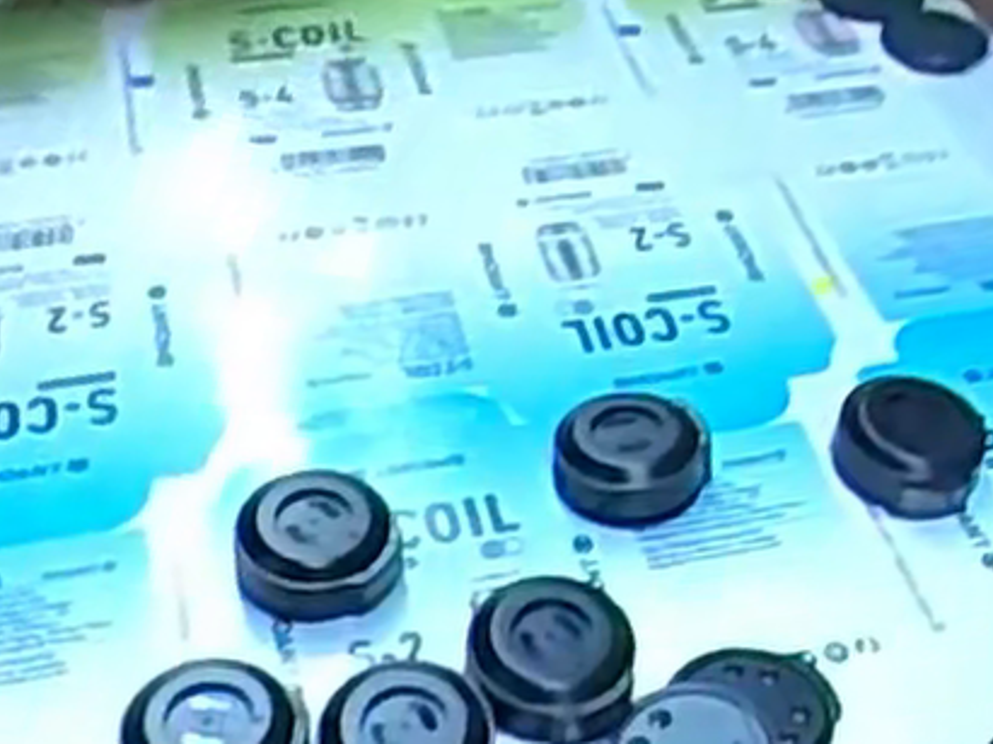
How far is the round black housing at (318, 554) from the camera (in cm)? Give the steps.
Opposite edges: (234, 545), (401, 545)
Real span ≈ 3.2 cm
Span in the image = 401 - 234 = 167 px
Focal length ≈ 1750 px
Depth = focal length * real span / span in the image = 1750 * 3.2 / 167 = 33.5 cm
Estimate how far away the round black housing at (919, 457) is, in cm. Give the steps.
Opposite edges: (831, 448), (988, 448)
Real span ≈ 3.3 cm
Span in the image = 988 - 831 = 157 px
Depth = focal length * real span / span in the image = 1750 * 3.3 / 157 = 36.8 cm
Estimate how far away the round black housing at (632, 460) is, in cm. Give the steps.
Opposite edges: (552, 460), (712, 460)
Real span ≈ 3.2 cm
Span in the image = 712 - 552 = 160 px
Depth = focal length * real span / span in the image = 1750 * 3.2 / 160 = 35.0 cm
